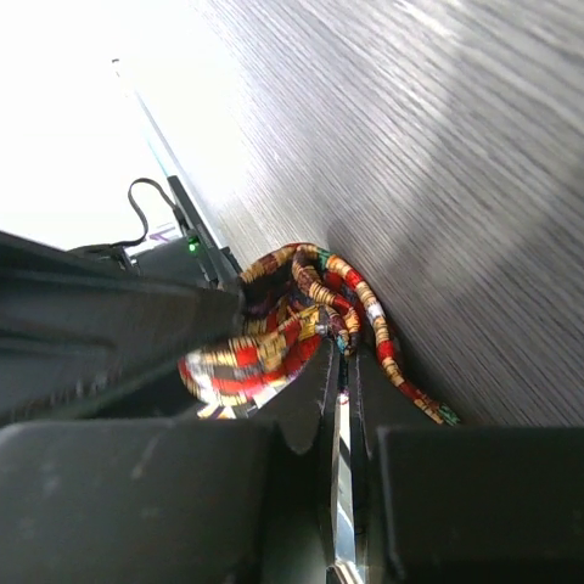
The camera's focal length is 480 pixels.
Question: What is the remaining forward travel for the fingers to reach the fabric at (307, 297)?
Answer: Around 1 cm forward.

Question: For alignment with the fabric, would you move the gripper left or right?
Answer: Confirmed: left.

